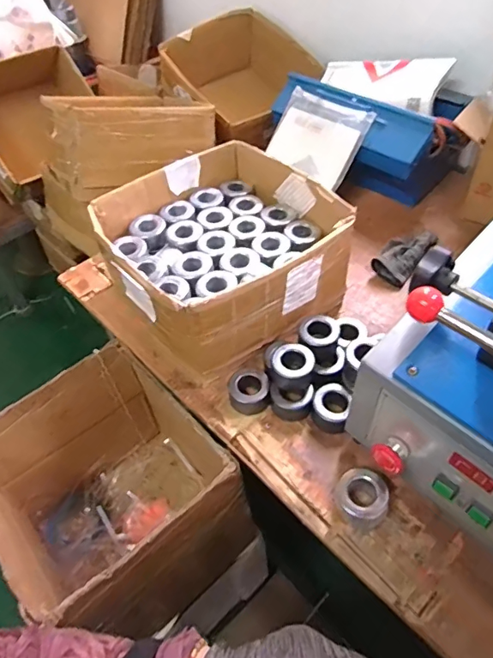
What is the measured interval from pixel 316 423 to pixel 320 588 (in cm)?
58.3

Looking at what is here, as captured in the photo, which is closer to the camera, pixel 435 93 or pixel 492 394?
pixel 492 394

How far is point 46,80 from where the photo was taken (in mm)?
1295

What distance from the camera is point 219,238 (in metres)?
0.790

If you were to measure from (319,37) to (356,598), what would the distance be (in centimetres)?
133.9

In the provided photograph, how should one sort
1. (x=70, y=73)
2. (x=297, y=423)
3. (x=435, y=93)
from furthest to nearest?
1. (x=70, y=73)
2. (x=435, y=93)
3. (x=297, y=423)

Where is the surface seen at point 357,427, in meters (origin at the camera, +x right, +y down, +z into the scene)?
(0.142, 0.125, 0.618)

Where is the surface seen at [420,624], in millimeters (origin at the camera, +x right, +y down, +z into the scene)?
(188, 318, 536)

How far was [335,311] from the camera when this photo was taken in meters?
0.834

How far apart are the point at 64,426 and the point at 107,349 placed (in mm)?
160

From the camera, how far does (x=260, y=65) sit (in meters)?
1.332

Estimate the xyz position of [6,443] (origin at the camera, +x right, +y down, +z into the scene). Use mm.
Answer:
(-381, 180, 762)

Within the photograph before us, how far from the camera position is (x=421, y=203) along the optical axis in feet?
3.293

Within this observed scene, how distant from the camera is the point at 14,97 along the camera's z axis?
1.291 meters

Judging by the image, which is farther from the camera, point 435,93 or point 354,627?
point 354,627

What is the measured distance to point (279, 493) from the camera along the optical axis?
64.0cm

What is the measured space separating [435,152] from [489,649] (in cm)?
80.6

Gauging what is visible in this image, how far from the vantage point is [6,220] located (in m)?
1.639

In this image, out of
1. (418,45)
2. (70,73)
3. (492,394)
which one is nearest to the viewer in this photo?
(492,394)

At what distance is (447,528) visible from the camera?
0.596 meters

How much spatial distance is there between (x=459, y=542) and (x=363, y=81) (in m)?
0.874

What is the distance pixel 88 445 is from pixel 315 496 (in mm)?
471

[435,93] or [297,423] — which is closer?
[297,423]
